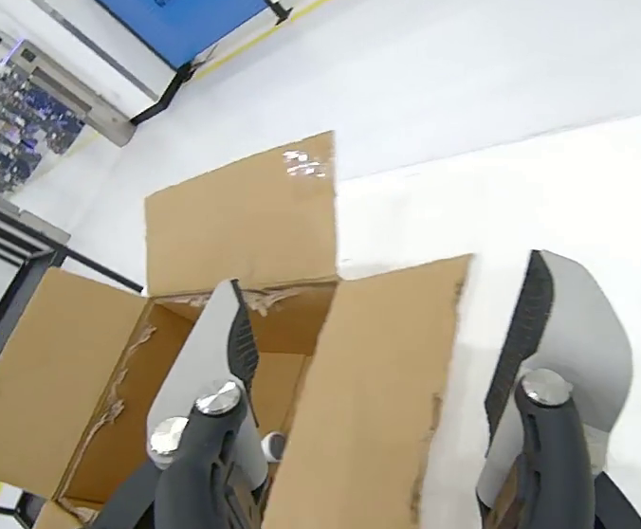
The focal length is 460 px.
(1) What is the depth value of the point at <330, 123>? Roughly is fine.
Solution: About 2.25 meters from the camera.
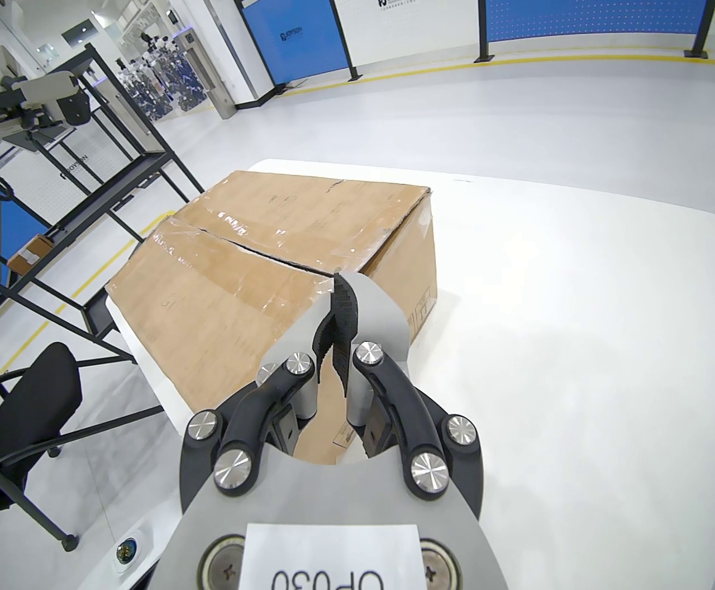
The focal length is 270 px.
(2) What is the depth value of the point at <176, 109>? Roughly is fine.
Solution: About 3.98 meters from the camera.
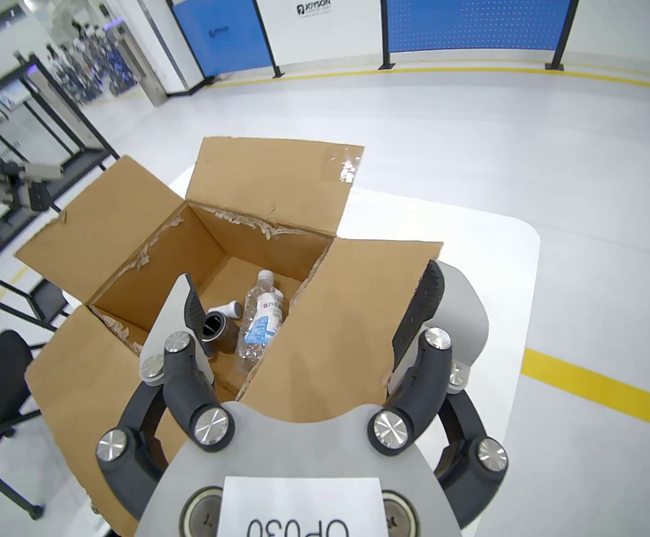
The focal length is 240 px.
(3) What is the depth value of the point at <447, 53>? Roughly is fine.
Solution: About 2.11 meters from the camera.
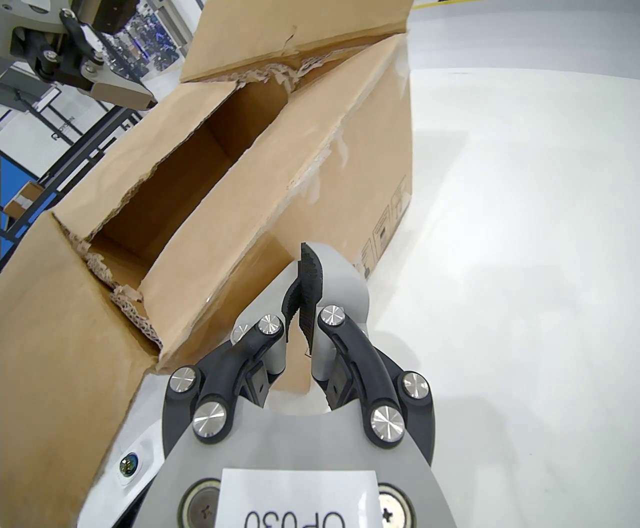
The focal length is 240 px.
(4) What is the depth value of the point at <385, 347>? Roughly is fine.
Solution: About 0.21 meters from the camera.
